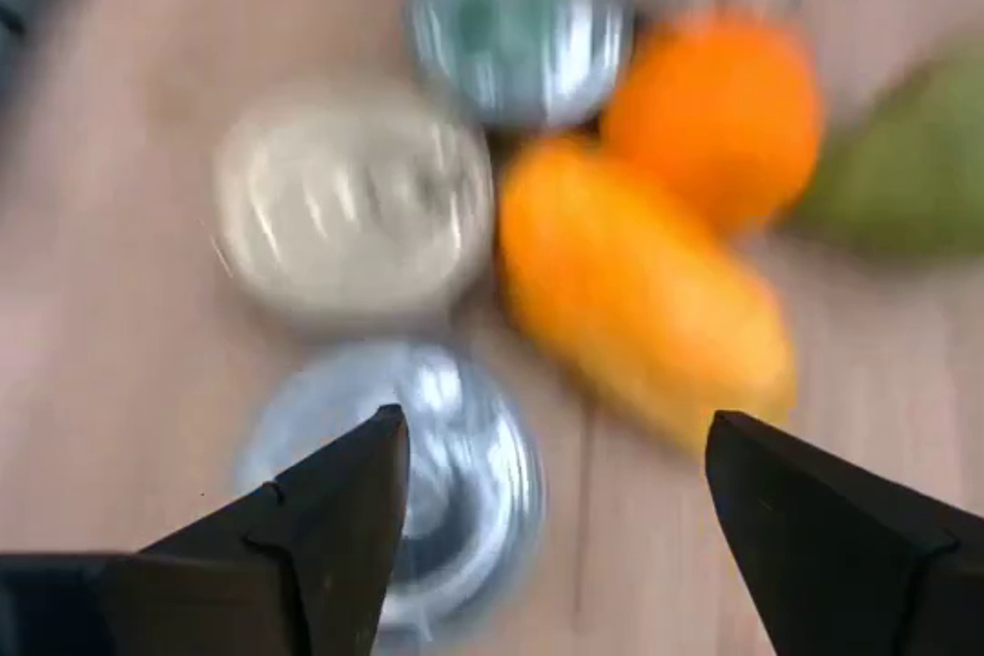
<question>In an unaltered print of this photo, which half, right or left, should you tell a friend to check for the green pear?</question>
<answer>right</answer>
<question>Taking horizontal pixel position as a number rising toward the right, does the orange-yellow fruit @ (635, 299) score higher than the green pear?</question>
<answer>no</answer>
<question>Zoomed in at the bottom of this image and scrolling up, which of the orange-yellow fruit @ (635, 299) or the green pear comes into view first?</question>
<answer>the orange-yellow fruit</answer>
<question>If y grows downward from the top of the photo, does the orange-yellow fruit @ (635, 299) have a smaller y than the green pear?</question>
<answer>no</answer>
